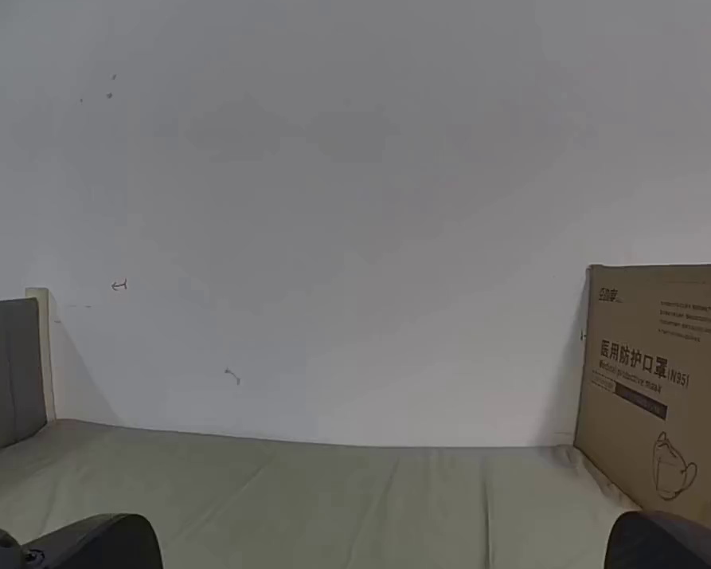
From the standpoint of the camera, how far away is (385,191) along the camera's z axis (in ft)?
3.62

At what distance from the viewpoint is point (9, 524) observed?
1.811ft

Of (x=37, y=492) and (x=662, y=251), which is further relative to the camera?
(x=662, y=251)

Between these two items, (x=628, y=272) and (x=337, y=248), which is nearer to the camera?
(x=628, y=272)

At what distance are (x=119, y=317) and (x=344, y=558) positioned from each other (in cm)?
88.0

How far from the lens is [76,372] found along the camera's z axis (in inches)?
44.62

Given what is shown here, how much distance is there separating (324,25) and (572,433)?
4.248ft

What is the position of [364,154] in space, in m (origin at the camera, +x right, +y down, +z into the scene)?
(0.020, -0.325, 1.102)

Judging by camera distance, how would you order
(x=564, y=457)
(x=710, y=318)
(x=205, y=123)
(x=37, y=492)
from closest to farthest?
(x=710, y=318)
(x=37, y=492)
(x=564, y=457)
(x=205, y=123)

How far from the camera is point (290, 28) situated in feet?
3.61

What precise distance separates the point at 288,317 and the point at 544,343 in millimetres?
660

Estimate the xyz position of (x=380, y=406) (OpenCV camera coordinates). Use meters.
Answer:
(0.063, 0.308, 1.111)

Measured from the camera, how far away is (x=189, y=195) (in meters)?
1.12

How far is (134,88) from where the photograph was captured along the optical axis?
3.662 ft

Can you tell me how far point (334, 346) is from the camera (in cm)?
111.2

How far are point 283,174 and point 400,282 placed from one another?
1.312 ft

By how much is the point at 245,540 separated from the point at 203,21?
1.27m

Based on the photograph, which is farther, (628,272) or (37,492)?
(628,272)

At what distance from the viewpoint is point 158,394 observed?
1.13 m

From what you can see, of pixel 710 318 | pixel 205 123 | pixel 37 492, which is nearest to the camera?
pixel 710 318

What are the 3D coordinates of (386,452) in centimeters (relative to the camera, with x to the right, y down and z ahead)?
(7.4, 41.1, 105.8)

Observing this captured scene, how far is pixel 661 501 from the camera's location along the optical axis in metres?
0.66

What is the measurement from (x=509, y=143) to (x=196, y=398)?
1050mm
